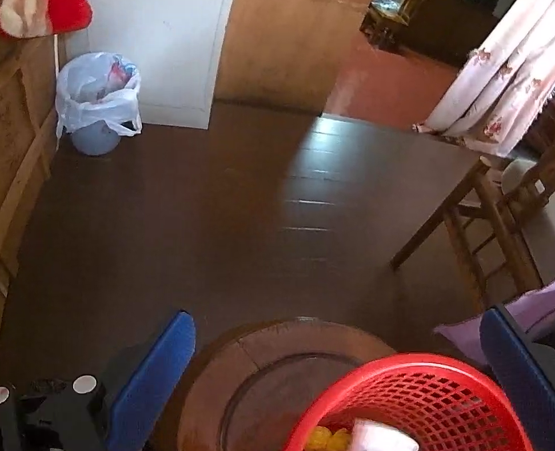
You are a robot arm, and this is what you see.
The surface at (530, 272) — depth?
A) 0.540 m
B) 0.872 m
A)
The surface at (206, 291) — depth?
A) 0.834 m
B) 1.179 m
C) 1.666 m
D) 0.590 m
A)
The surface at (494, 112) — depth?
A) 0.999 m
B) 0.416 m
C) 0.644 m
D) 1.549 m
D)
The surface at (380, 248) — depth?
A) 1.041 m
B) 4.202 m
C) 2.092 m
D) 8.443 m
A)
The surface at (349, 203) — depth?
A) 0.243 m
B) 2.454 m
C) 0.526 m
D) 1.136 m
D)
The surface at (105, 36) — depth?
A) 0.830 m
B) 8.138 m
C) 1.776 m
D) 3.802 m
A)
